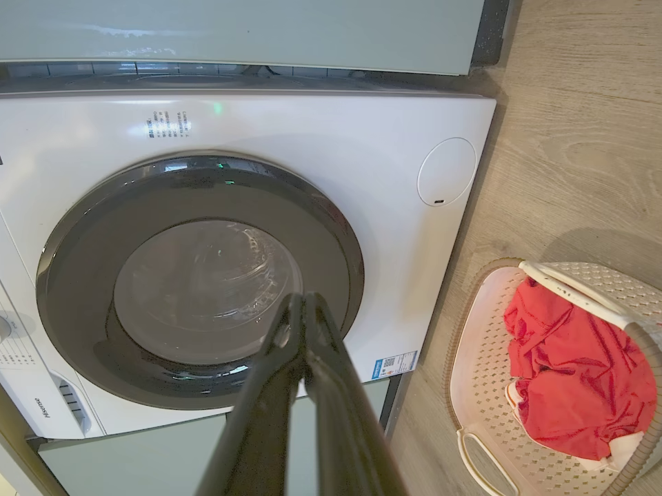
What's the distance from my viewpoint to pixel (159, 288)?

roughly 20.8 inches

Of pixel (187, 344) and pixel (292, 73), which one is farther from the camera?

pixel (187, 344)

Which of these two is further from the camera: pixel (225, 43), pixel (301, 269)?

pixel (301, 269)

what depth is pixel (61, 360) at

roughly 20.1 inches

the depth at pixel (145, 152)?

roughly 16.2 inches

Pixel (301, 269) to pixel (145, 152), how far?

roughly 11.1 inches

